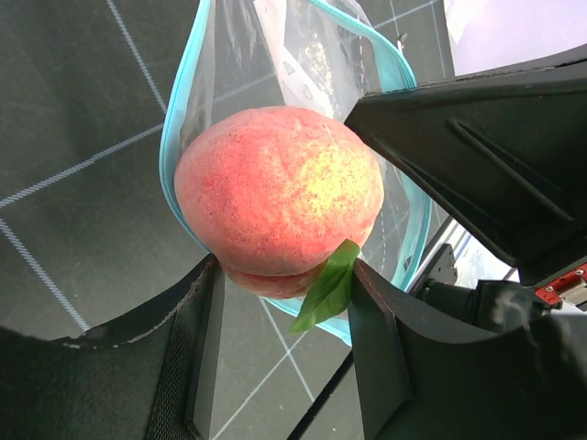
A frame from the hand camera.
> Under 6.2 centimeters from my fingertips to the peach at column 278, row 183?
Yep
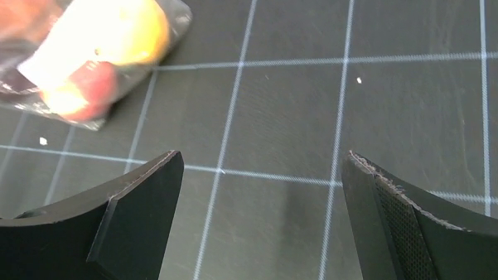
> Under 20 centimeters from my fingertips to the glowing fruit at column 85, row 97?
Nope
